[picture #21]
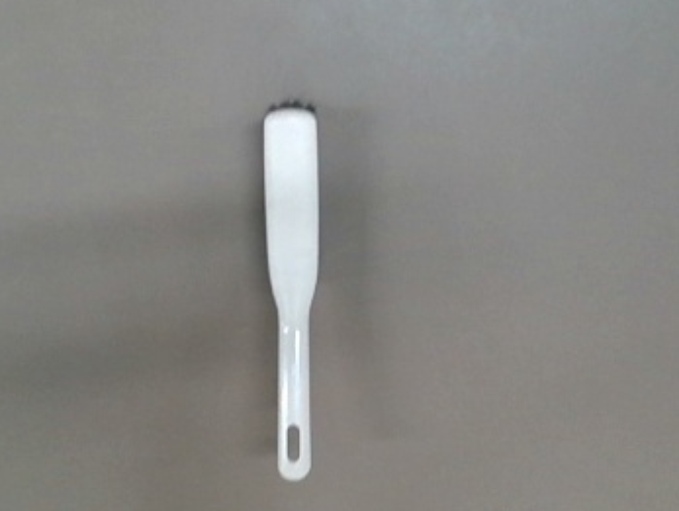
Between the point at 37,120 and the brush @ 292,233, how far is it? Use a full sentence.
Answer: The estimated distance from the point at 37,120 to the brush @ 292,233 is 22.3 cm.
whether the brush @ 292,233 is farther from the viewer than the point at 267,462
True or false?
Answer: false
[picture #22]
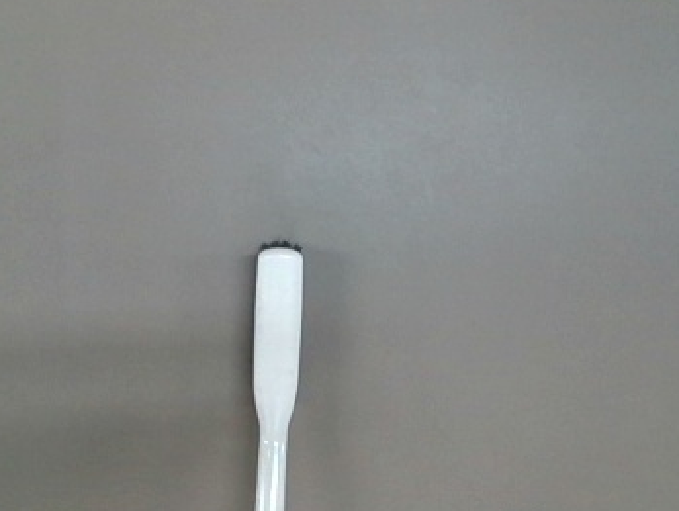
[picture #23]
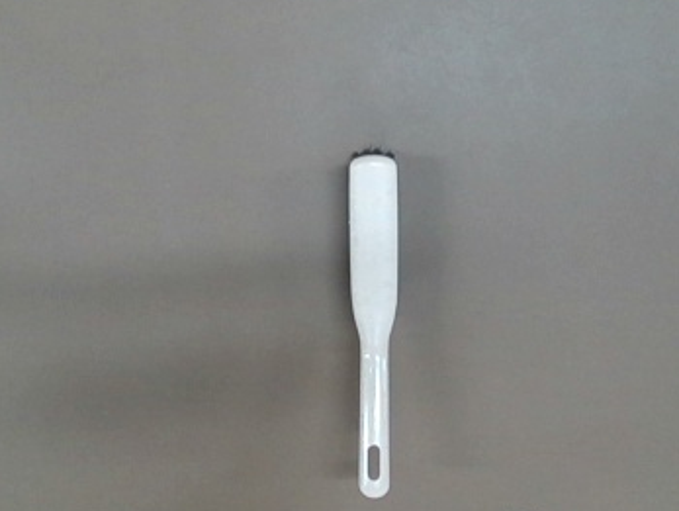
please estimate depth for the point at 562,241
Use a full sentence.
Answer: The distance between the lens and the point at 562,241 is 65.3 cm.
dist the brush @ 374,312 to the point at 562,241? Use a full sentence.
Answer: Between the brush @ 374,312 and the point at 562,241, the distance is 17.6 cm.
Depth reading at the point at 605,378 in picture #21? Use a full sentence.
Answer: Relative to the camera, the point at 605,378 in picture #21 sits at a depth of 64.2 cm.
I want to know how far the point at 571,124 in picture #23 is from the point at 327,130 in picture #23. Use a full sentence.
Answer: The 3D distance between the point at 571,124 in picture #23 and the point at 327,130 in picture #23 comes to 20.6 cm.
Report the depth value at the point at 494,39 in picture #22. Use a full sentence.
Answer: The photo places the point at 494,39 in picture #22 at a depth of 68.0 cm.
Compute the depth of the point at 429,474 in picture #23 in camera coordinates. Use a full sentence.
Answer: The range from the camera to the point at 429,474 in picture #23 is 69.5 cm.
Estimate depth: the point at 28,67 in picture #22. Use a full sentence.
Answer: The point at 28,67 in picture #22 sits 65.5 cm from the camera.
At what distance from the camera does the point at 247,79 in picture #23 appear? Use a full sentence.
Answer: The point at 247,79 in picture #23 has a depth from the camera of 64.4 cm.
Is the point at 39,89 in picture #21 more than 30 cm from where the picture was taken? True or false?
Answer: true
